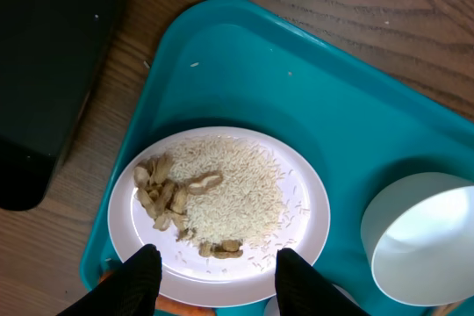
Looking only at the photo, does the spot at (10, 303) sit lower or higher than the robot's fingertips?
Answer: lower
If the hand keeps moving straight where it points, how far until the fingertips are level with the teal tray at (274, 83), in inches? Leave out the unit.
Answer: 5.6
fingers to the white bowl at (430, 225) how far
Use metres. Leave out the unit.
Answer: 0.260
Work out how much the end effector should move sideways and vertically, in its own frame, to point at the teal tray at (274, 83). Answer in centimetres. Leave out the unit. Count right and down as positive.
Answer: (4.1, -2.9)
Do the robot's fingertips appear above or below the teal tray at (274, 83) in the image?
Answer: below
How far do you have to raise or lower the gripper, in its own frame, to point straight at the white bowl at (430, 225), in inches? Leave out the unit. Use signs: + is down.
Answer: 3.9
